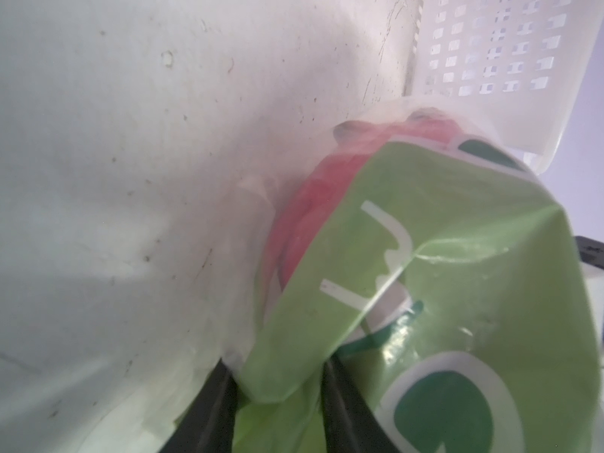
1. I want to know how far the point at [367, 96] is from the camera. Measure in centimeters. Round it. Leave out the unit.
18
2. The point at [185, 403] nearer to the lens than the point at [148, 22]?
No
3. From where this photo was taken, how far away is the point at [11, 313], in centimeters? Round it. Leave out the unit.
6
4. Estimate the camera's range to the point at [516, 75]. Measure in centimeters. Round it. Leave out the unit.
18
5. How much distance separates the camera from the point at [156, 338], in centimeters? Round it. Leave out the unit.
9
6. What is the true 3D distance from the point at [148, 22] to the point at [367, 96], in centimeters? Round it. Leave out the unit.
15
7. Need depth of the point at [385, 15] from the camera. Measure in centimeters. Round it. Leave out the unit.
18
